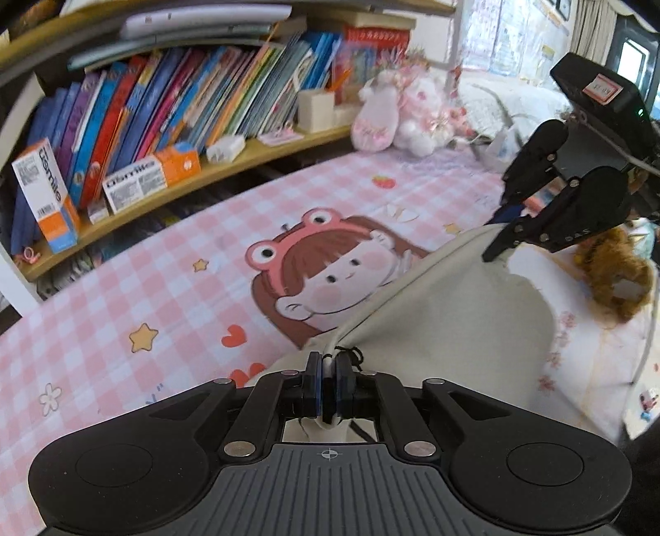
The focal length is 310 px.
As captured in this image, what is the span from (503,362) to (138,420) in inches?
9.04

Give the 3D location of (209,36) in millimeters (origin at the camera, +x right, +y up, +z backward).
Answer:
(-156, 319, -277)

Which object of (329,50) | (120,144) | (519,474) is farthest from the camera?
(329,50)

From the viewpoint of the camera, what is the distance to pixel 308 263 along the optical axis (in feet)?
1.117

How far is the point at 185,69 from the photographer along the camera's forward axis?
321 millimetres

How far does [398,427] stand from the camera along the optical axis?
67mm

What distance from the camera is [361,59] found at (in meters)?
0.480

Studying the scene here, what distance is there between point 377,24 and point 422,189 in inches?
14.94

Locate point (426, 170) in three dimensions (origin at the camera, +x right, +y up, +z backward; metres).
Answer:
(0.168, 0.202, -0.502)

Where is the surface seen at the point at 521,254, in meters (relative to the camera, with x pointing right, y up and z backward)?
(0.265, 0.043, -0.371)

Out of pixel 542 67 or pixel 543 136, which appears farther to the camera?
pixel 542 67

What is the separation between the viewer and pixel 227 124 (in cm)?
42.9

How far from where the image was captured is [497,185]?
493mm

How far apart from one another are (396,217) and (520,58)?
6.429 feet

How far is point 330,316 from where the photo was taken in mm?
296

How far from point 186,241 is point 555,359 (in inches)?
18.01

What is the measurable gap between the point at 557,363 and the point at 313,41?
0.629 m

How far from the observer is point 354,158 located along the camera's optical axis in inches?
20.29

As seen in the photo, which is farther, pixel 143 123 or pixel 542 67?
pixel 542 67

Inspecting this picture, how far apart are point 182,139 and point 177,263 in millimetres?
217

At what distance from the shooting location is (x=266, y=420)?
7.0 cm

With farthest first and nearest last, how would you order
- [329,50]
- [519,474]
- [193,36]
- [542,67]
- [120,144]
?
1. [542,67]
2. [329,50]
3. [120,144]
4. [193,36]
5. [519,474]
